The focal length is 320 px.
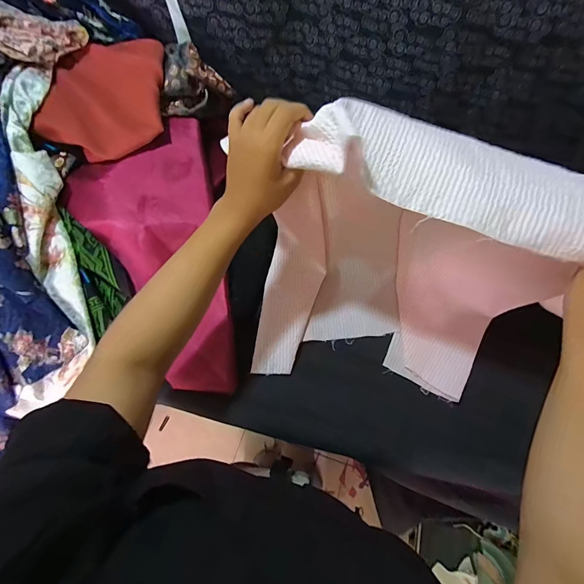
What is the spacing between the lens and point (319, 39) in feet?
1.93

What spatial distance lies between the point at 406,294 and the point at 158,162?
0.47 meters

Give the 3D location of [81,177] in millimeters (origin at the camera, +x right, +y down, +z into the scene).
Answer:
(-319, -176, 481)

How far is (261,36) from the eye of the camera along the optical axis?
0.59 meters

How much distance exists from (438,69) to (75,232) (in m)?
0.67

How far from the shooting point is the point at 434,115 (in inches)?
24.59

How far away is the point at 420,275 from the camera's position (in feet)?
1.69

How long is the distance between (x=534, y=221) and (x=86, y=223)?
543 mm

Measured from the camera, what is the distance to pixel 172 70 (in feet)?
1.78

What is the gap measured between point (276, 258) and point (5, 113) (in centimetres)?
41.9

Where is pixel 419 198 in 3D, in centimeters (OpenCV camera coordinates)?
(11.7, -8.6, 28.1)

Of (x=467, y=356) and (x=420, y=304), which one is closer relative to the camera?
(x=467, y=356)

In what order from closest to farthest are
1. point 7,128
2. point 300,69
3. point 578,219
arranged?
1. point 578,219
2. point 7,128
3. point 300,69

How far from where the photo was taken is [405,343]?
49.0 cm

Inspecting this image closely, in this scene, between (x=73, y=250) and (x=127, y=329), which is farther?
(x=73, y=250)

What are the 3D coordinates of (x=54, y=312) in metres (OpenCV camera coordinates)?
(-0.323, 0.025, 0.442)

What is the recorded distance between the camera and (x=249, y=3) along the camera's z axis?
545 mm

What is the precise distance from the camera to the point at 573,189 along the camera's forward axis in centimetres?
26.7

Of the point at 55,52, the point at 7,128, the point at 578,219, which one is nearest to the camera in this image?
the point at 578,219

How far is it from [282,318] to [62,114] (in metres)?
0.46

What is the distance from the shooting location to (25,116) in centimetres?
44.6

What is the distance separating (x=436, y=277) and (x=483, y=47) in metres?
0.40

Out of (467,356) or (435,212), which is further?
(467,356)
